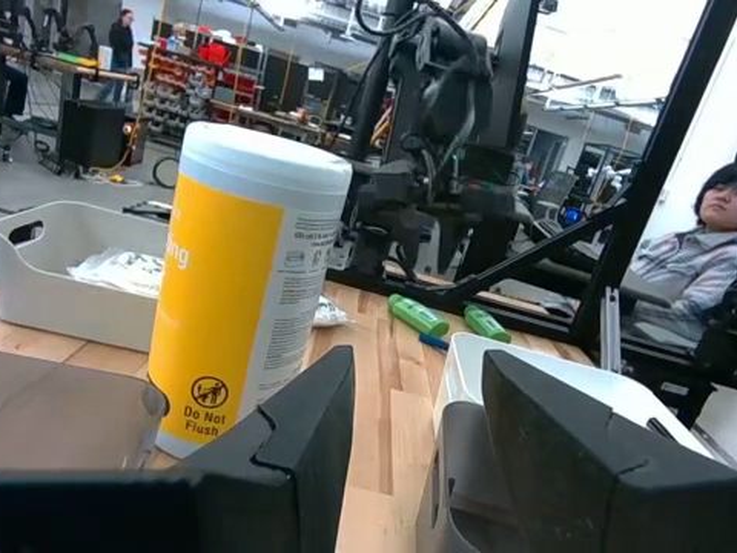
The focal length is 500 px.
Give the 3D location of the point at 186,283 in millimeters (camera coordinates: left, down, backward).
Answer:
(108, 4, -296)

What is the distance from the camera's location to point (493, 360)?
0.098m

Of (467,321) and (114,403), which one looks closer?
(114,403)

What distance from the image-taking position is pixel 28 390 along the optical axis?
295mm

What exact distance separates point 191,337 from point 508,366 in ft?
0.818

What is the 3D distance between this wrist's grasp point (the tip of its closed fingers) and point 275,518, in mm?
61

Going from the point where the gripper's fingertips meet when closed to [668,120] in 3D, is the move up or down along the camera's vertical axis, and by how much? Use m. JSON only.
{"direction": "up", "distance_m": 0.228}

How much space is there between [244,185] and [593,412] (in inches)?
9.46

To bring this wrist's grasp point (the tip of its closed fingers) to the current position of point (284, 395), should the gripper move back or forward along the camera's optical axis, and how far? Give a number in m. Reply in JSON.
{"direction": "back", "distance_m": 0.029}

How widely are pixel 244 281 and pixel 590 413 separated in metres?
0.248

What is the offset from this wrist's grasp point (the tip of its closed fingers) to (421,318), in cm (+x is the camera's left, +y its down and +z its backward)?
(-5.6, 3.3, -52.0)

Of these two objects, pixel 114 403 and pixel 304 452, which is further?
pixel 114 403

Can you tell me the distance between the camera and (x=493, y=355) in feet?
0.329

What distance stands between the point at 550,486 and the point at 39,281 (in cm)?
42.3

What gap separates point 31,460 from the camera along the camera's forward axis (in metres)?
0.256

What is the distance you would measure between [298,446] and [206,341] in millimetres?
255

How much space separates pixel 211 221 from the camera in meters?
0.285

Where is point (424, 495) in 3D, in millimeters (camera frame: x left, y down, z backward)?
(-36, 140, -315)

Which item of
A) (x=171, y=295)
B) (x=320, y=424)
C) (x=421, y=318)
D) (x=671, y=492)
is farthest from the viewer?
(x=421, y=318)

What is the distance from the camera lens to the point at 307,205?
0.961 ft

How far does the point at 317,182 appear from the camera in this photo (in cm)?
29.1

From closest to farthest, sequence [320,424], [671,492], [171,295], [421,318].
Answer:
[671,492] → [320,424] → [171,295] → [421,318]

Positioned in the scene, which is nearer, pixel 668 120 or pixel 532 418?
pixel 532 418

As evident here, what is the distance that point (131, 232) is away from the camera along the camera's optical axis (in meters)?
0.513

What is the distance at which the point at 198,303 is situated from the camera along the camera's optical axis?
29.7 cm

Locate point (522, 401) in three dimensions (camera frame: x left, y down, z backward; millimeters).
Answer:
(-26, 21, -83)
